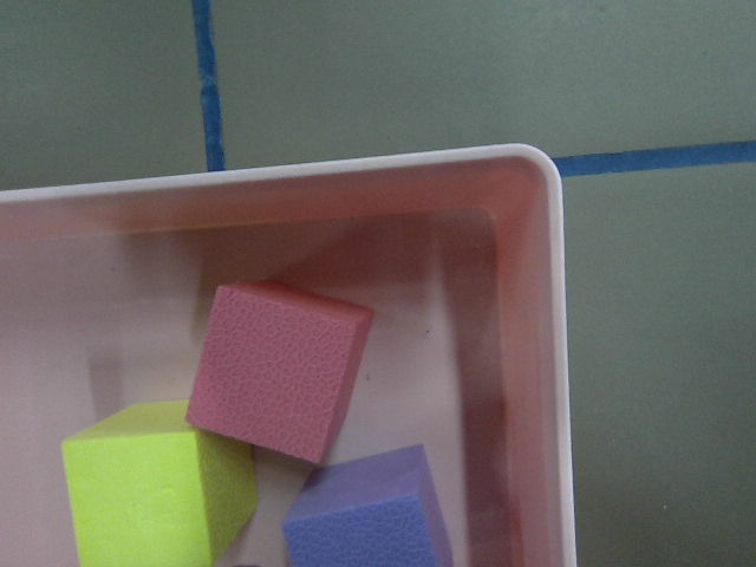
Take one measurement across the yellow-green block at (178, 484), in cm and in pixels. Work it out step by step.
Actual span ≈ 8.7 cm
Opposite edges: (67, 484), (254, 484)
Span in the image = 254 - 67 = 187 px
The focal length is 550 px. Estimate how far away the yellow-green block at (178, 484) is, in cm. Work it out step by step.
Depth = focal length · actual span / span in the image = 550 · 8.7 / 187 = 25.6 cm
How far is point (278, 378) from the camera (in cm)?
23.1
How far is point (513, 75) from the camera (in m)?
0.273
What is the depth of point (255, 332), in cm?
23.1
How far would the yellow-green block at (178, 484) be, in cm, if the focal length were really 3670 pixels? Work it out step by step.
Depth = focal length · actual span / span in the image = 3670 · 8.7 / 187 = 170.7 cm
